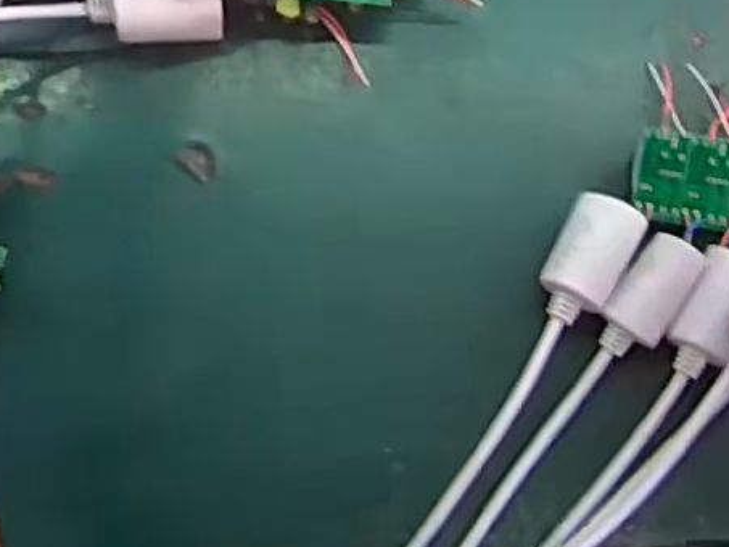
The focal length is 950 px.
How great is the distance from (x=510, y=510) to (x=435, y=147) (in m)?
0.159

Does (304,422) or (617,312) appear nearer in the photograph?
(617,312)

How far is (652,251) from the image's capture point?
38.4 centimetres

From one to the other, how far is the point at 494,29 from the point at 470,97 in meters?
0.034

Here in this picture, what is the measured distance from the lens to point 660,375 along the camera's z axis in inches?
15.48

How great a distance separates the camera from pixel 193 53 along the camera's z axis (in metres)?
0.424

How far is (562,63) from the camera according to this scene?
1.378ft

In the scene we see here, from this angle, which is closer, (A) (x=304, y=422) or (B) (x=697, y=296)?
(B) (x=697, y=296)

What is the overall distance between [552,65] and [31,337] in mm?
256

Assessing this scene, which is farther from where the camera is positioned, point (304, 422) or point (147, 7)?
point (304, 422)

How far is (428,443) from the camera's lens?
430 millimetres

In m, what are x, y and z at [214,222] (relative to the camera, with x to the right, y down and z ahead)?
(-0.065, -0.023, 0.422)

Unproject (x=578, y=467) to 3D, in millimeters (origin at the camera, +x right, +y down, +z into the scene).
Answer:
(91, 81, 399)

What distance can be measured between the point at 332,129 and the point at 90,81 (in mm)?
109

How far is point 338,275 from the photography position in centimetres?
43.0

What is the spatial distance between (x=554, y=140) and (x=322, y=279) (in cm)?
12.1

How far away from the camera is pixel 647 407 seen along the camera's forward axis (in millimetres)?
393

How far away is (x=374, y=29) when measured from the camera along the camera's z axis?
0.421 m

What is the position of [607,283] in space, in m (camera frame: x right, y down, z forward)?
(0.100, 0.004, 0.384)

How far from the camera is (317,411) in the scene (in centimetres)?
43.3

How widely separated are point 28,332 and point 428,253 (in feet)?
0.572
